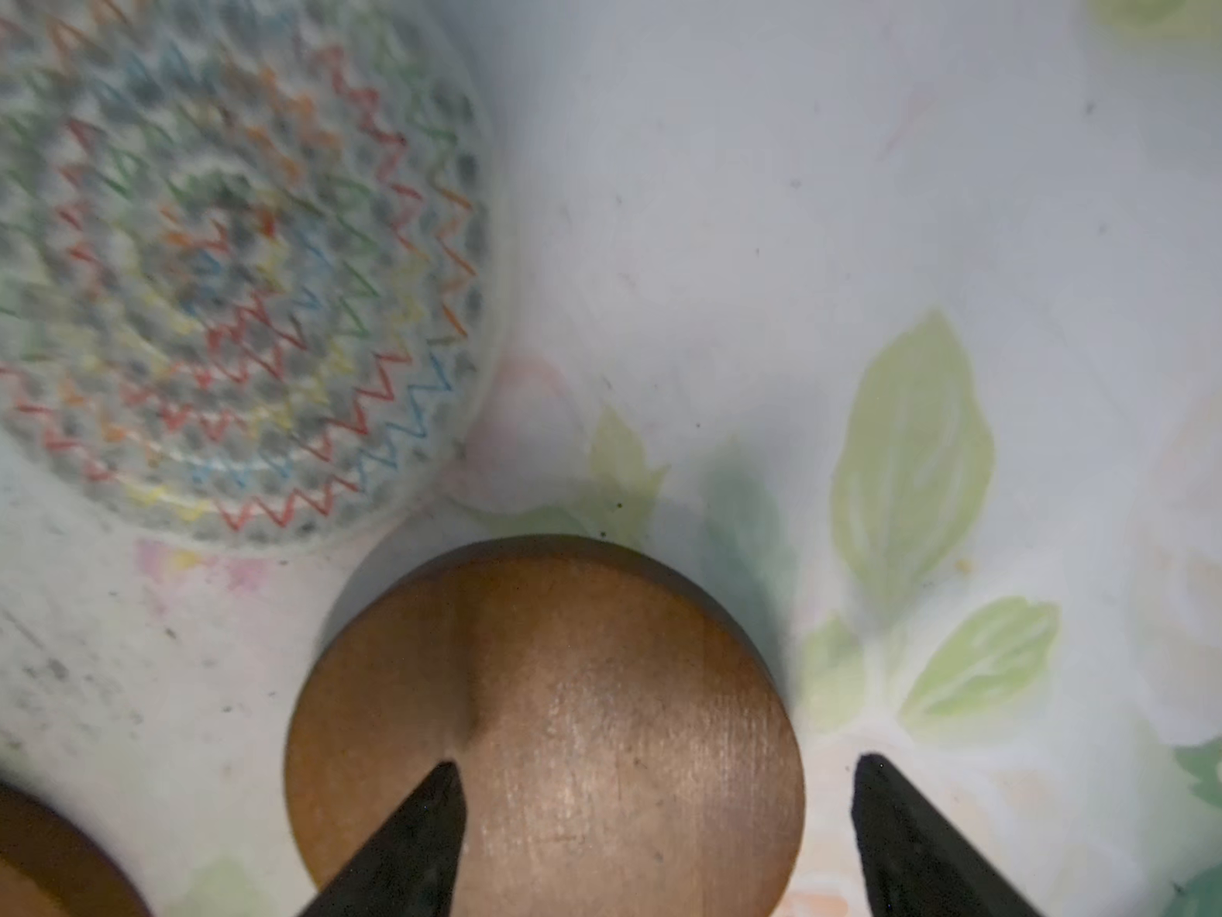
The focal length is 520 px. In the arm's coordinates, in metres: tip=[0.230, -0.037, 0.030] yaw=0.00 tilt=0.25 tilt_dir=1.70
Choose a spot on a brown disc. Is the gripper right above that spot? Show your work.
Brown disc: pixel (582, 668)
Where the gripper would land: (651, 748)
Gap right in the picture ≈ -0.014 m
Gap up in the picture ≈ 0.015 m
Picture right, in the arm's axes = (cos(yaw), sin(yaw)) = (cos(0.00), sin(0.00)) = (1.000, 0.000)
Picture up, in the arm's axes = (-sin(yaw), cos(yaw)) = (0.000, 1.000)
Move = gap right × picture right + gap up × picture up = -0.014 × (1.000, 0.000) + 0.015 × (0.000, 1.000) = (-0.014, 0.015) m
Target = tip + move = (0.230, -0.037) + (-0.014, 0.015) = (0.216, -0.022) m
Distance to move = √((-0.014)² + 0.015²) = 0.021 m
Lined up (within 0.02 m)? 0.021 ≥ 0.02, so no
